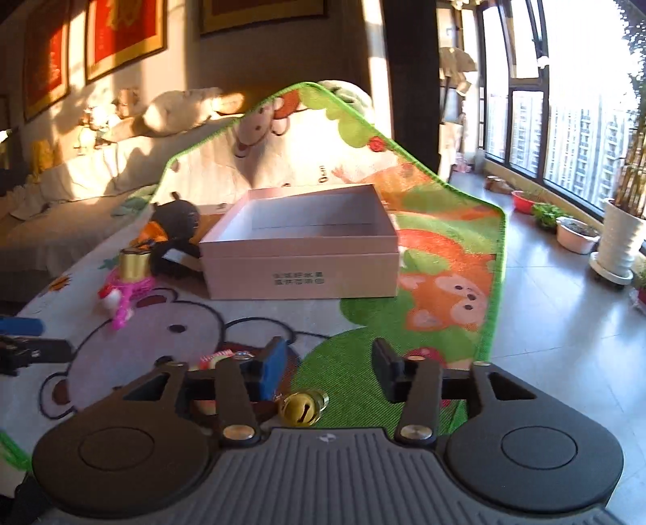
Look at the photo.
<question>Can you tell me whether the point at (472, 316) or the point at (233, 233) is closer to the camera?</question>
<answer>point at (472, 316)</answer>
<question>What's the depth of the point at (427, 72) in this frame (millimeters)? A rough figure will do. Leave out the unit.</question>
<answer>1016</answer>
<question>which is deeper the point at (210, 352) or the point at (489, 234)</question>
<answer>point at (489, 234)</answer>
